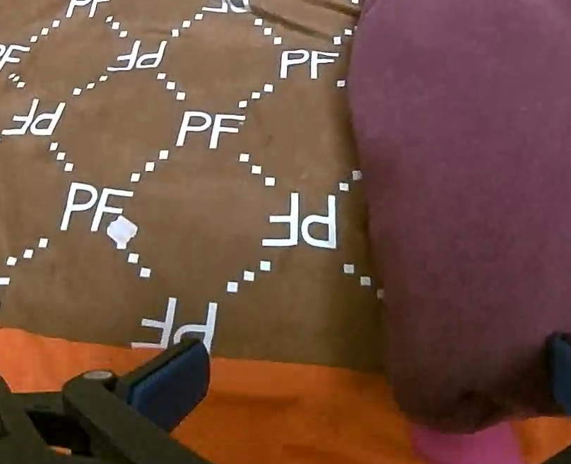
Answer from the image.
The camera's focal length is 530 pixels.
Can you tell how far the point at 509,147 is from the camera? 18.6 cm
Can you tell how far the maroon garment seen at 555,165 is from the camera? 17.6 cm
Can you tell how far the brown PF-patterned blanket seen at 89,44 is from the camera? 29.5 cm
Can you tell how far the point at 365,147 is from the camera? 22.1 cm
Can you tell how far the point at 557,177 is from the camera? 17.4 cm
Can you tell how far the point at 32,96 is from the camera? 26.9 cm
